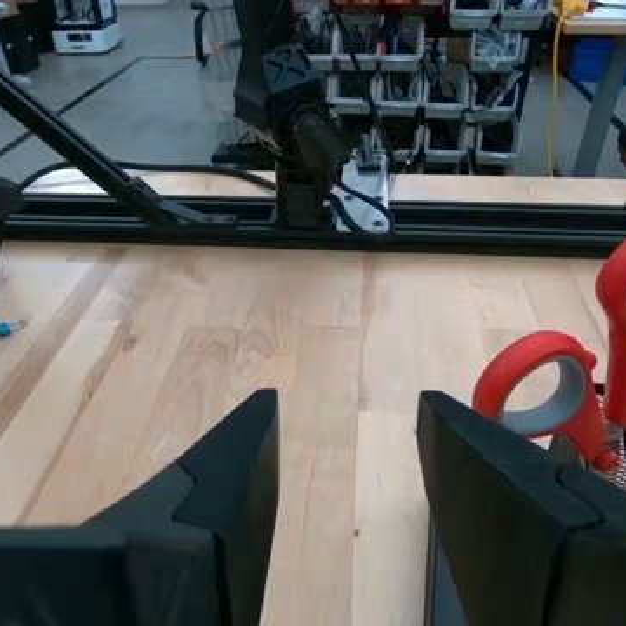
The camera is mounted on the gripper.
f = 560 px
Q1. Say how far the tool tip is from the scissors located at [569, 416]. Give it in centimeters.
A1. 12 cm

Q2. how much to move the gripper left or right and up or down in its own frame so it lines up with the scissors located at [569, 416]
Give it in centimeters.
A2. 8 cm to the right and 4 cm down

